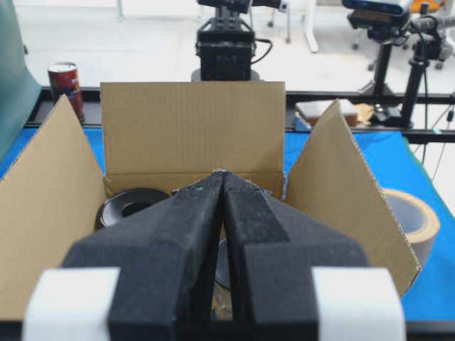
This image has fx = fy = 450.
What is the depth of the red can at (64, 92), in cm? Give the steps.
True size ~ 4.3 cm
Opposite edges: (52, 94), (79, 90)
Size in the image = sqrt((79 - 52)**2 + (94 - 90)**2) = 27 px
Depth = focal length * true size / size in the image = 450 * 4.3 / 27 = 71.7 cm
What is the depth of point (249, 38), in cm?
61.4
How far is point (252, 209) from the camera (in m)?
0.10
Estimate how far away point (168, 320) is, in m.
0.06
